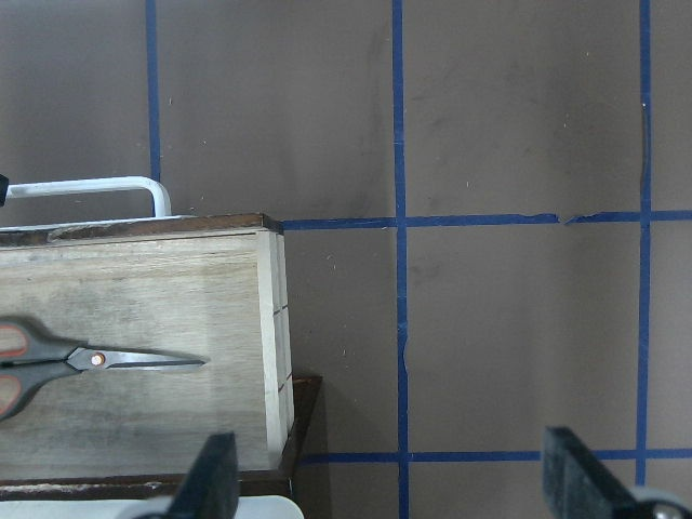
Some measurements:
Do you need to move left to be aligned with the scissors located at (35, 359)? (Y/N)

Y

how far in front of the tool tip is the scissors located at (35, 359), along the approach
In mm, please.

220 mm

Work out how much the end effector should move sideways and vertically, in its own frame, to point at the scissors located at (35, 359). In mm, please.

256 mm to the left / 42 mm down

